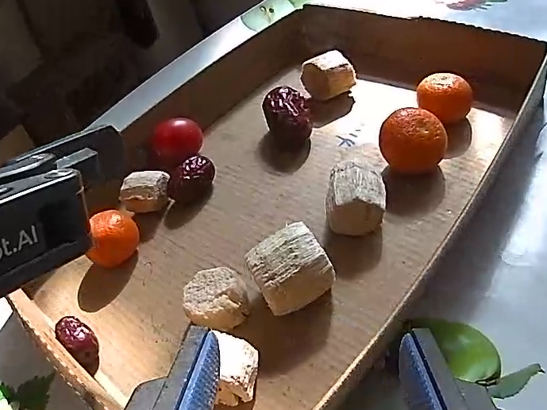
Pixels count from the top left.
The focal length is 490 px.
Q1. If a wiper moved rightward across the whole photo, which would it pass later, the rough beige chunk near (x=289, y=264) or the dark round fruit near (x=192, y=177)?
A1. the rough beige chunk

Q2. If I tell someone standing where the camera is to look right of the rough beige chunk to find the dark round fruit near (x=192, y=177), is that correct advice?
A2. no

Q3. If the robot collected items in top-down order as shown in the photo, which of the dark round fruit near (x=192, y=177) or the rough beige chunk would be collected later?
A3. the rough beige chunk

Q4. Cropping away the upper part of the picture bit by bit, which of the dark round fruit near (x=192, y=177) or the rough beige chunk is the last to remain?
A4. the rough beige chunk

